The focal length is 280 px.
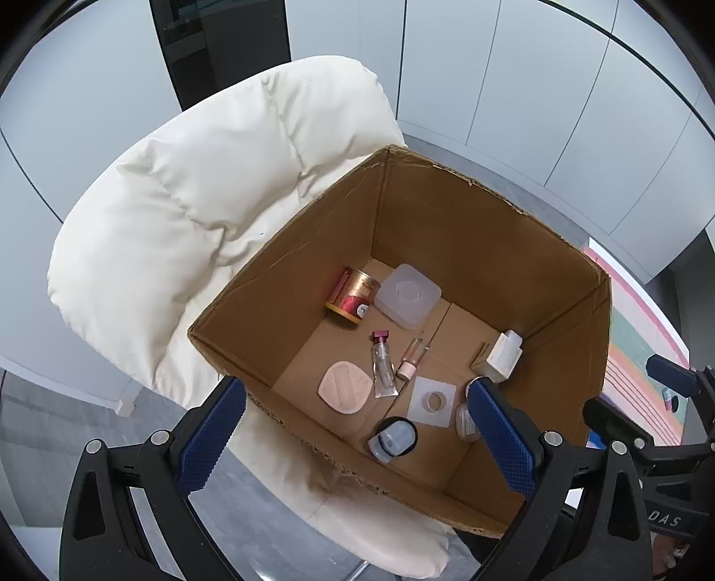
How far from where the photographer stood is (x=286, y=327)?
30.7cm

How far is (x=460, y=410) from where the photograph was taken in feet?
1.152

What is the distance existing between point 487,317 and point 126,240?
486 mm

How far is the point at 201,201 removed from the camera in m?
0.256

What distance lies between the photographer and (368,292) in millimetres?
376

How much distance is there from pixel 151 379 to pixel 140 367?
1.8cm

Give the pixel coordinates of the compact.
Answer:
(465,418)

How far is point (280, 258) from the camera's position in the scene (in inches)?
9.08

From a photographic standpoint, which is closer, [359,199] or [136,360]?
[136,360]

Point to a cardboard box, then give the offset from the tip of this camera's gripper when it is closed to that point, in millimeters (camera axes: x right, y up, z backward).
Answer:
(447, 215), offset (110, 141, -178)

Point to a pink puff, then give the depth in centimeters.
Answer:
(344,387), 35.8 centimeters

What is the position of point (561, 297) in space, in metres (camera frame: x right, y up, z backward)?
(0.261, 0.007, -0.281)

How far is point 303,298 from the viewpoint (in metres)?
0.313

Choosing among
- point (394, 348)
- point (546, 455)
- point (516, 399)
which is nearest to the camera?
point (546, 455)

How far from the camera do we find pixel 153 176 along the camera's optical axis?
0.205 m

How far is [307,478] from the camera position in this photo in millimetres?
231

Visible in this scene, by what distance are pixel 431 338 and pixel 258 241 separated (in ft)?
0.934

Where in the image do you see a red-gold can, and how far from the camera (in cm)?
(353, 295), 37.2 cm

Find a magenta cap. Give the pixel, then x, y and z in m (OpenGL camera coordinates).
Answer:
[380,336], at (0.034, -0.046, -0.385)

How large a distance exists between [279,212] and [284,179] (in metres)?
0.047

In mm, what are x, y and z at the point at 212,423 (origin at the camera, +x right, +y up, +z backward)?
(-48, -40, -77)

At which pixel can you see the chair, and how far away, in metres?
(179,215), 0.242 metres

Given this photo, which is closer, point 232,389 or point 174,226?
point 232,389
